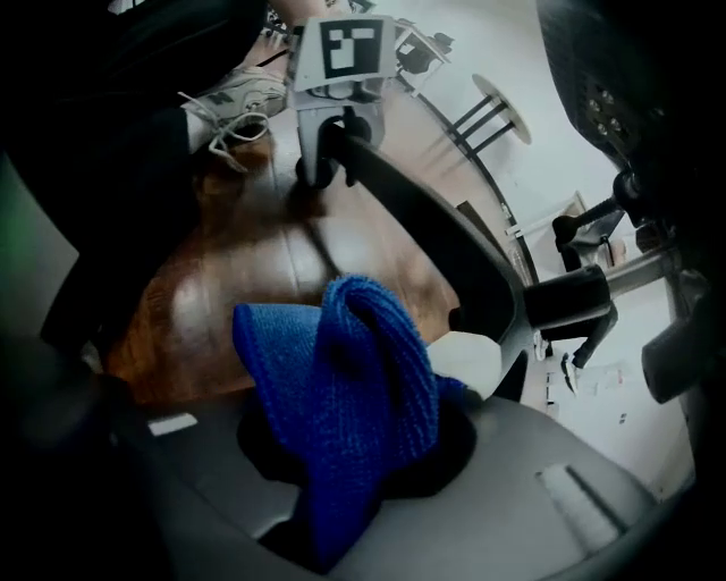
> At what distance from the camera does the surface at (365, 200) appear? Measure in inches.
It's about 12.1 inches away.
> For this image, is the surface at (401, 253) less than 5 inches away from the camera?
No
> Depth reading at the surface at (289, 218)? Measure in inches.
8.5 inches from the camera.
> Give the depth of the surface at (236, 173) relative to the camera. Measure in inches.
Roughly 7.4 inches from the viewpoint.
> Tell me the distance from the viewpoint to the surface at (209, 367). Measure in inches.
4.9 inches or so.
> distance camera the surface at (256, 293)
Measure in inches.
Its depth is about 6.7 inches.
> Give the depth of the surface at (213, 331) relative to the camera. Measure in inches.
Estimated at 5.4 inches.
